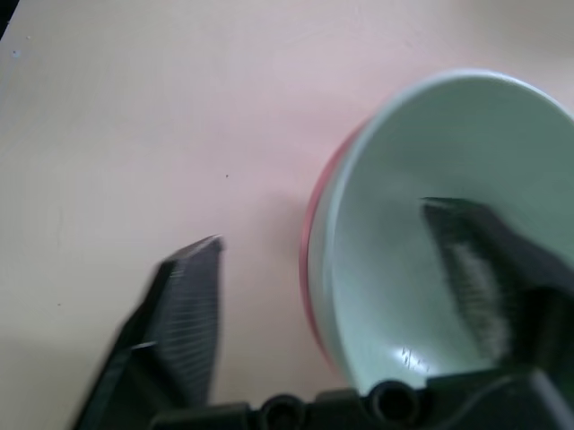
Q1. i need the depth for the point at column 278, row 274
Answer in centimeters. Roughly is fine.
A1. 15 centimetres

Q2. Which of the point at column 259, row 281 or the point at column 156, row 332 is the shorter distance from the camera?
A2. the point at column 156, row 332

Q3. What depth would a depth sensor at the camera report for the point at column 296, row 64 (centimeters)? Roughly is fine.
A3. 17 centimetres

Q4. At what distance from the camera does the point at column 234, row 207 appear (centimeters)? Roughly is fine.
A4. 16 centimetres

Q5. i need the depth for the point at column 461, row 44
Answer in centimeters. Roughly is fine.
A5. 18 centimetres

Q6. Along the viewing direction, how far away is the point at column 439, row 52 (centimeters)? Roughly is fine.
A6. 18 centimetres

